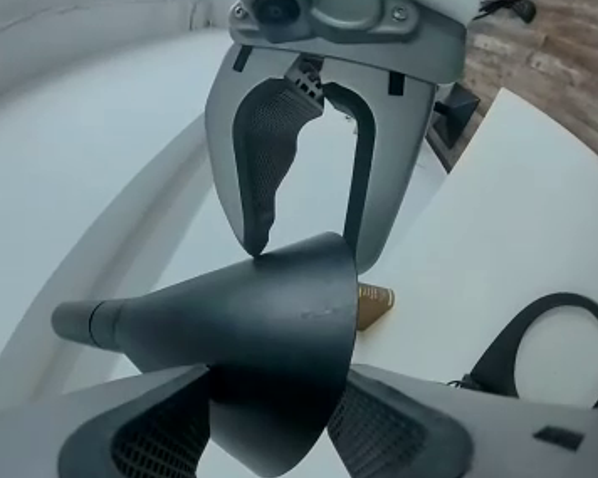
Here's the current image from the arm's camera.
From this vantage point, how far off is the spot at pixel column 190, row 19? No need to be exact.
Around 273 cm
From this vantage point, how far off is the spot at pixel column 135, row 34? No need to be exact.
Around 194 cm
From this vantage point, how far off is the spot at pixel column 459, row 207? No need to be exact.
Around 42 cm
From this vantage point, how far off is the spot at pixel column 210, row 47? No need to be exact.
Around 199 cm
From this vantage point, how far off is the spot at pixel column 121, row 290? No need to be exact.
Around 56 cm
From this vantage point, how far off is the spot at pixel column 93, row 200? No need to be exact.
Around 53 cm
